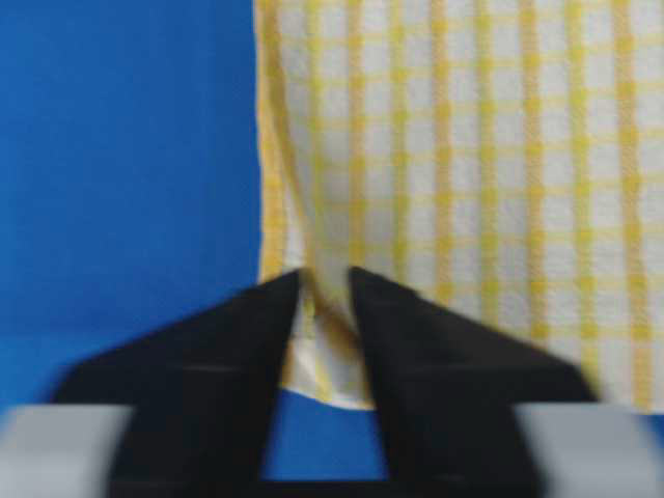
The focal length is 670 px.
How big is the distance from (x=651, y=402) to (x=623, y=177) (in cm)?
5.7

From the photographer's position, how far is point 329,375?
191 mm

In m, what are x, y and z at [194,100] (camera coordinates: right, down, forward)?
(-0.043, -0.051, 0.217)

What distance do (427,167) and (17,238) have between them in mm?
141

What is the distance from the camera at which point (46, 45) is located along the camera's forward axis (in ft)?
0.77

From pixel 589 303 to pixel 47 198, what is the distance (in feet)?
0.57

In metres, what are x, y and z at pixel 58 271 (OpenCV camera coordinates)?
(-0.089, 0.004, 0.224)

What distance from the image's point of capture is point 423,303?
0.12m

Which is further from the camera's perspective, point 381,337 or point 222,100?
point 222,100

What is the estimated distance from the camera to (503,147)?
0.593 ft

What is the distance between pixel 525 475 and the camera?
0.08m

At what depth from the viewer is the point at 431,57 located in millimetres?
184

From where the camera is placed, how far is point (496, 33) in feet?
0.60

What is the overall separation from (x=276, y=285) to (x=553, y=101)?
0.10m

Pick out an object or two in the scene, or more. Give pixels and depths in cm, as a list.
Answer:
- towel [467, 156]: 18.2 cm

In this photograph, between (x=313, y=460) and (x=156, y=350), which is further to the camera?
(x=313, y=460)

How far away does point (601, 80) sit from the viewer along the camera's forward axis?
17.7 centimetres
